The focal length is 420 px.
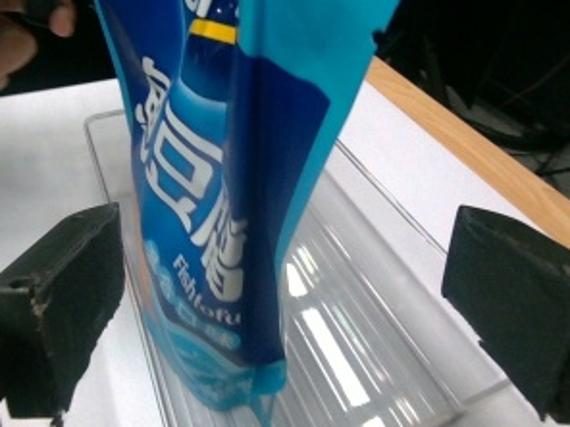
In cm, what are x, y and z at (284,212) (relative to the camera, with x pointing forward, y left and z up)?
(10.7, 0.0, 0.0)

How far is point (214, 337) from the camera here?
15.0cm

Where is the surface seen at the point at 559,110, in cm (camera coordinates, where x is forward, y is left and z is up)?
(142.6, -87.3, 33.1)

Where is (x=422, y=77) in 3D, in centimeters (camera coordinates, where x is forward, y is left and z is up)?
(150.2, -47.4, 47.3)

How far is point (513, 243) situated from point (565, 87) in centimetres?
159.2

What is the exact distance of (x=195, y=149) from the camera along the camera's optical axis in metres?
0.13

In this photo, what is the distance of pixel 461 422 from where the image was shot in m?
0.24

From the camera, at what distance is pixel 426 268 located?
319 millimetres

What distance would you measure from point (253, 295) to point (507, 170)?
0.39 metres

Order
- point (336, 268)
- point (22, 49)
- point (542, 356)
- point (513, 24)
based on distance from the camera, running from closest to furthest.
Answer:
point (542, 356), point (22, 49), point (336, 268), point (513, 24)

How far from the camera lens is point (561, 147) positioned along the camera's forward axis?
4.918 ft

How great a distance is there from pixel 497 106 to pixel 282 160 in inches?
65.33

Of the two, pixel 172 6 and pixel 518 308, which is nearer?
pixel 518 308

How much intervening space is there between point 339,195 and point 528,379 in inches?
11.47

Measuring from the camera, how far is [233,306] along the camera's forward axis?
0.436 feet

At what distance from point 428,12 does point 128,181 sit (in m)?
1.39

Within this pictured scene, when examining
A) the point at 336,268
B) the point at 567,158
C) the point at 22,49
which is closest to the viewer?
the point at 22,49

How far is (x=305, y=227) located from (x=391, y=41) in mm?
1334

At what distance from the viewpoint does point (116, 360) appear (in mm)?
244

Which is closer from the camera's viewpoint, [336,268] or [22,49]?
[22,49]

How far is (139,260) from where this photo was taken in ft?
0.95

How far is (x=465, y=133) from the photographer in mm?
475
